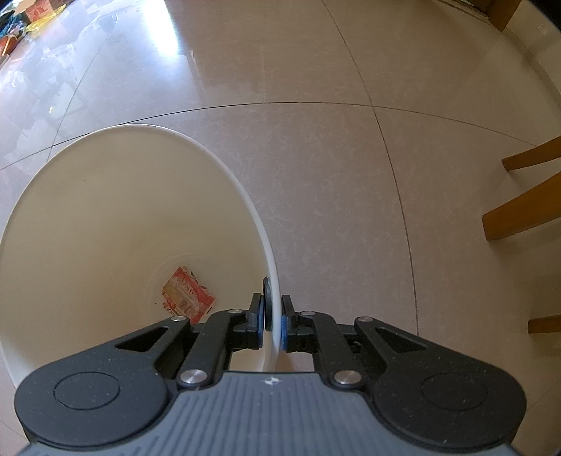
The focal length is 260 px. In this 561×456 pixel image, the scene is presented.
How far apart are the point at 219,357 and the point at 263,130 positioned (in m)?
0.486

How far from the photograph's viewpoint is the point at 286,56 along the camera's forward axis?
53.2 cm

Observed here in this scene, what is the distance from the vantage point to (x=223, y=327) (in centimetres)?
8.6

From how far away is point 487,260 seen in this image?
44.7cm

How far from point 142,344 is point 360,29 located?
3.016ft

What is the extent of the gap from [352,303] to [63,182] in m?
0.430

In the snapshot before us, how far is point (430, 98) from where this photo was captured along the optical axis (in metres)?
0.526

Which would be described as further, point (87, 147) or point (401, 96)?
point (401, 96)

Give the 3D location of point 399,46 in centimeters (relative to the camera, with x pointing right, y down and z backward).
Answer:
(39.8, -61.1, -57.2)

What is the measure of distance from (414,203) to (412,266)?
124mm

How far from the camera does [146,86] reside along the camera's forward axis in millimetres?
505

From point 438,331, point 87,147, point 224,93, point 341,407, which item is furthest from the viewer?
point 224,93

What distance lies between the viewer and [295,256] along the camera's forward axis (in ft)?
1.443

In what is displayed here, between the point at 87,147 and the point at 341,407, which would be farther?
the point at 87,147

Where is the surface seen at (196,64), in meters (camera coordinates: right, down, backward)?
(-0.186, -0.440, -0.520)

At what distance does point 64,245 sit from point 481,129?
2.996 ft

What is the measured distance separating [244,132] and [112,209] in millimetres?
353

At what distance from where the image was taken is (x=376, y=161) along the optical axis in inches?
18.83

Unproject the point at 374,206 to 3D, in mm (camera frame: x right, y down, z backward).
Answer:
(190, -67, -460)

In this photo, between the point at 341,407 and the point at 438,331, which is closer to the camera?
the point at 341,407

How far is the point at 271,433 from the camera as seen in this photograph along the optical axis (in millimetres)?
41

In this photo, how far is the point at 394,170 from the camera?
1.561 feet

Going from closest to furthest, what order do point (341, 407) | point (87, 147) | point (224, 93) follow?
point (341, 407), point (87, 147), point (224, 93)
